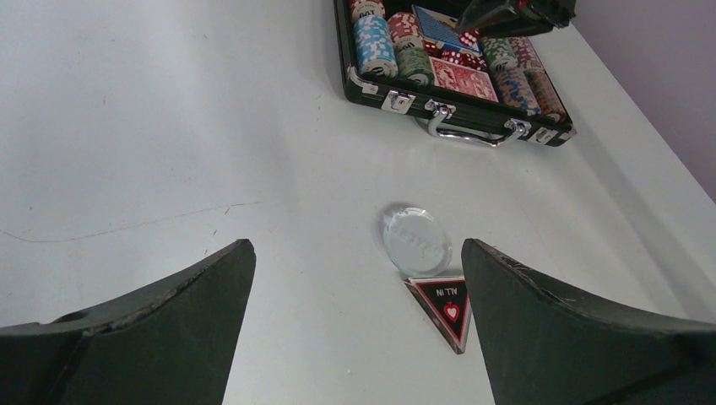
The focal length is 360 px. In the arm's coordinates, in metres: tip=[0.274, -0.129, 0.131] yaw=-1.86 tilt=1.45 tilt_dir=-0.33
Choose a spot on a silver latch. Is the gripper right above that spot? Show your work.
Silver latch: pixel (398, 100)
Where the gripper would land: (291, 319)
Error right in the picture ≈ 0.077 m
Error up in the picture ≈ 0.208 m
Picture right, in the arm's axes = (cos(yaw), sin(yaw)) = (cos(-1.86), sin(-1.86)) = (-0.285, -0.958)
Picture up, in the arm's axes = (-sin(yaw), cos(yaw)) = (0.958, -0.285)
Move = error right × picture right + error up × picture up = 0.077 × (-0.285, -0.958) + 0.208 × (0.958, -0.285) = (0.177, -0.133) m
Target = tip + move = (0.274, -0.129) + (0.177, -0.133) = (0.451, -0.262) m
Length of the move = √(0.177² + (-0.133)²) = 0.221 m
Lined up (within 0.02 m)? 0.221 ≥ 0.02, so no
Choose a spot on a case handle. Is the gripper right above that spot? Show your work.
Case handle: pixel (480, 138)
Where the gripper would land: (291, 319)
Error right in the picture ≈ 0.195 m
Error up in the picture ≈ 0.218 m
Picture right, in the arm's axes = (cos(yaw), sin(yaw)) = (cos(-1.86), sin(-1.86)) = (-0.285, -0.958)
Picture up, in the arm's axes = (-sin(yaw), cos(yaw)) = (0.958, -0.285)
Move = error right × picture right + error up × picture up = 0.195 × (-0.285, -0.958) + 0.218 × (0.958, -0.285) = (0.153, -0.249) m
Target = tip + move = (0.274, -0.129) + (0.153, -0.249) = (0.427, -0.378) m
Length of the move = √(0.153² + (-0.249)²) = 0.292 m
Lined up (within 0.02 m)? 0.292 ≥ 0.02, so no
